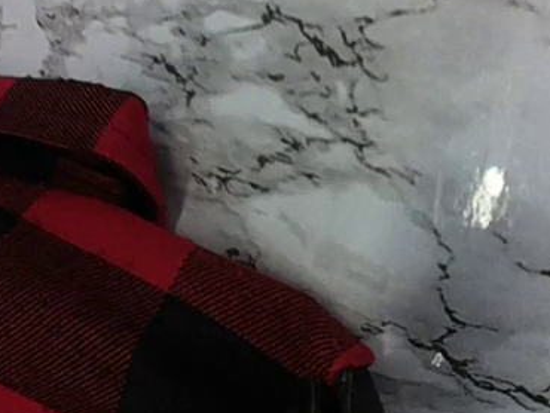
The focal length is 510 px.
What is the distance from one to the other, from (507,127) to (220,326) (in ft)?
0.232

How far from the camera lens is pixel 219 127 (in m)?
0.122

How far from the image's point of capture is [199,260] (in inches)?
4.03

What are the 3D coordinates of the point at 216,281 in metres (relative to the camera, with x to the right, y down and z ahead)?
(-0.012, 0.015, 0.100)

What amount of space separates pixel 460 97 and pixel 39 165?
9.9 centimetres

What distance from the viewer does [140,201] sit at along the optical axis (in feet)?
0.382

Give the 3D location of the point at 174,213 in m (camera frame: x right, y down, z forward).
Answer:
(-0.024, 0.002, 0.124)

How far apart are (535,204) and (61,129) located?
0.103 m

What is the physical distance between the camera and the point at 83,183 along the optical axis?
0.115 metres

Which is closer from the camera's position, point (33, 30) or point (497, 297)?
point (497, 297)

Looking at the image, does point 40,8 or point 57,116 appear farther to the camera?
point 40,8

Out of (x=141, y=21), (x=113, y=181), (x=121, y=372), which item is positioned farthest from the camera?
(x=141, y=21)

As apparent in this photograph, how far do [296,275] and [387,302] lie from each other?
20 mm

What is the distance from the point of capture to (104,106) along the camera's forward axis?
0.360 ft

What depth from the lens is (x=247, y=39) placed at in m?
0.123

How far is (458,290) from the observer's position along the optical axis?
0.098 m

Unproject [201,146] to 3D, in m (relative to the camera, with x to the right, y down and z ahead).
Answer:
(-0.018, -0.014, 0.123)

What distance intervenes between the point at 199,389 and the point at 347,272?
0.039 metres

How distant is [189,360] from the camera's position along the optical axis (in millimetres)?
96

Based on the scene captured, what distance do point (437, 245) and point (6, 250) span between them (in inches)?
3.55

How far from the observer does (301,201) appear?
11.2 centimetres

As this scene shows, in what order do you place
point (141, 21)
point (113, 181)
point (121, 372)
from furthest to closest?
point (141, 21) > point (113, 181) > point (121, 372)

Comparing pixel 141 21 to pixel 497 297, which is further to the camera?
pixel 141 21
